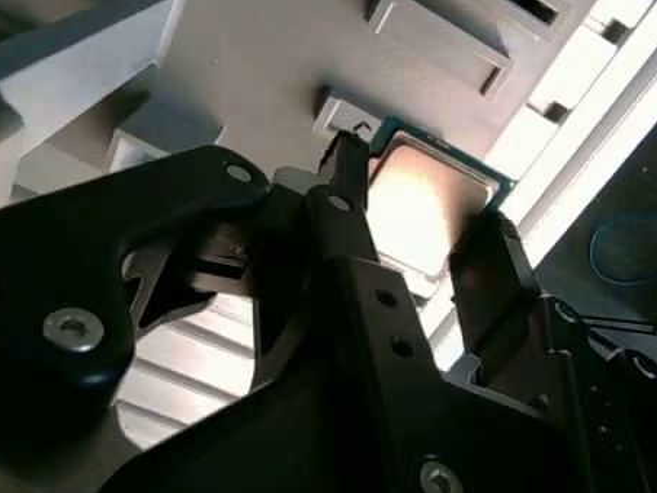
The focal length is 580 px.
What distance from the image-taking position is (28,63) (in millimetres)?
140

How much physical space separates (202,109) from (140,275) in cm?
17.0

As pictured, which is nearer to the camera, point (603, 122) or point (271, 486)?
point (271, 486)

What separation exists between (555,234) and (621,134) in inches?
2.25

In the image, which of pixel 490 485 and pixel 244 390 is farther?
pixel 244 390

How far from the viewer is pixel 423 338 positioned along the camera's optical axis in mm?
84

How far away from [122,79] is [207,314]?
15.0 centimetres

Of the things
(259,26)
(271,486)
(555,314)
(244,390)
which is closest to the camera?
(271,486)

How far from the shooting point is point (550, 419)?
0.088m

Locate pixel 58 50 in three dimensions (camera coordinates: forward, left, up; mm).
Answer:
(151, 68, 50)

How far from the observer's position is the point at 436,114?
0.801 ft

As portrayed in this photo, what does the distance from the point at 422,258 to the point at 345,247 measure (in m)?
0.058

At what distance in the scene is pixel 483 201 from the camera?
143mm

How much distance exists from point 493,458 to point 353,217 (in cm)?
5.2

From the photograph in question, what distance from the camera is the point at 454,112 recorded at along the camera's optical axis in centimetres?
24.3

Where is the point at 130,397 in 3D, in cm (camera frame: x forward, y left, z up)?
(36.5, 12.1, -9.3)

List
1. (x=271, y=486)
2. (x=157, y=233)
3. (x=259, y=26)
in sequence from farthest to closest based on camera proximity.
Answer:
1. (x=259, y=26)
2. (x=157, y=233)
3. (x=271, y=486)

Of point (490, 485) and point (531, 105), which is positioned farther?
point (531, 105)

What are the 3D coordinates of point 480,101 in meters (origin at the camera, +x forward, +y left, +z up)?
(0.239, -0.065, 0.062)

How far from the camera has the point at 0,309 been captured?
6.8 cm

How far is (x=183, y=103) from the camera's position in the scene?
252mm

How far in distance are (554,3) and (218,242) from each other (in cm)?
15.6

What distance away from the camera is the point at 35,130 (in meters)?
0.156
